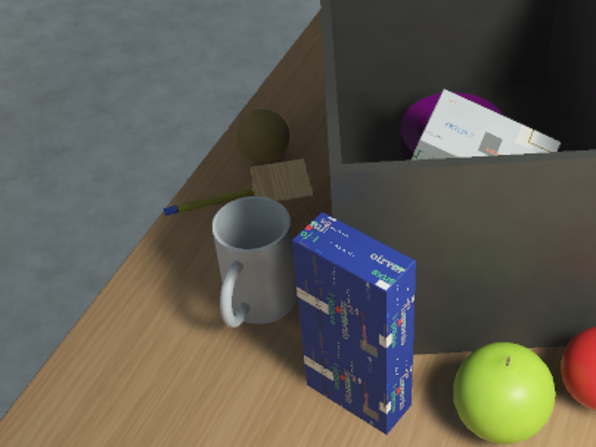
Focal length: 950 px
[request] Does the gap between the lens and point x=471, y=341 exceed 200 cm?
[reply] nope
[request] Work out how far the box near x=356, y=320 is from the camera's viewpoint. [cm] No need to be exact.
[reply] It's roughly 69 cm from the lens.
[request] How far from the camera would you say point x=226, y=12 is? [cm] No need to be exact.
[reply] Looks like 252 cm.
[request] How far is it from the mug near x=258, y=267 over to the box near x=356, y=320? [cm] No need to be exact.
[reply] 14 cm or so.
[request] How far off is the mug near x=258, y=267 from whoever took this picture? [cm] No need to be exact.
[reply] Somewhere near 81 cm.
